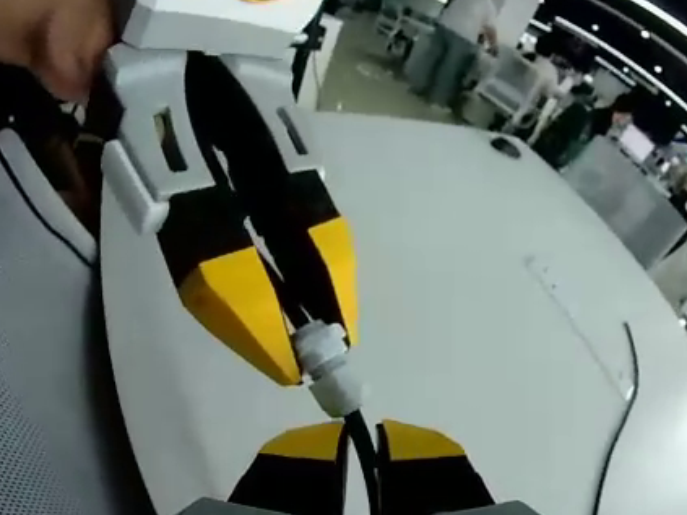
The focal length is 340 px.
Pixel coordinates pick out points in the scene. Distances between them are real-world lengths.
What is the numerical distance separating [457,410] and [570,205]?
0.779 metres

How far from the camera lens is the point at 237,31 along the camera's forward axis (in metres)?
0.105

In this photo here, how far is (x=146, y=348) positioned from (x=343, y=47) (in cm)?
436.2

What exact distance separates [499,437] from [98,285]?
0.428 metres

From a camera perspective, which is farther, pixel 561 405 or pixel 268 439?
pixel 561 405

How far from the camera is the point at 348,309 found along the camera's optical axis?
0.399 feet

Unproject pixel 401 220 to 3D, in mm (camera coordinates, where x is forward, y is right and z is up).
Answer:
(476, 82, 52)

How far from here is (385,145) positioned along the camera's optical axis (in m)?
0.628

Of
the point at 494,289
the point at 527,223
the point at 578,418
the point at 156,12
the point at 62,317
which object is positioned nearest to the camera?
the point at 156,12

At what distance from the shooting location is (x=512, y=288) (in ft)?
1.484

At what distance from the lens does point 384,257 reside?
41.2cm

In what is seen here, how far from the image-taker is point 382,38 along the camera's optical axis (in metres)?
3.929

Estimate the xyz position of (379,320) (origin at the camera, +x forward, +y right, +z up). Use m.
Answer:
(0.345, 0.036, -0.065)

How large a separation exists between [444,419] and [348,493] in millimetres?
116

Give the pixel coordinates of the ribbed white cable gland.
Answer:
[327,359]

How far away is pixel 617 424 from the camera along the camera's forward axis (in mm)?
330

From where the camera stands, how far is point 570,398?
342 mm

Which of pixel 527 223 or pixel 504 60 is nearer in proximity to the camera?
pixel 527 223
